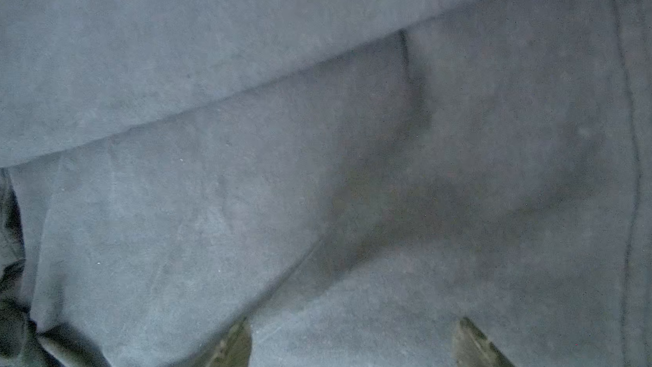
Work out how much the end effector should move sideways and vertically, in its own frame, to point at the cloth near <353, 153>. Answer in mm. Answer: 2 mm right; 46 mm up
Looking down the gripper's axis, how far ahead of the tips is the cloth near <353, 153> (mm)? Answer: about 58 mm
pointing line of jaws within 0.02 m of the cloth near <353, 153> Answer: no
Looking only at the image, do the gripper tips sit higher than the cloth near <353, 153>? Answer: no
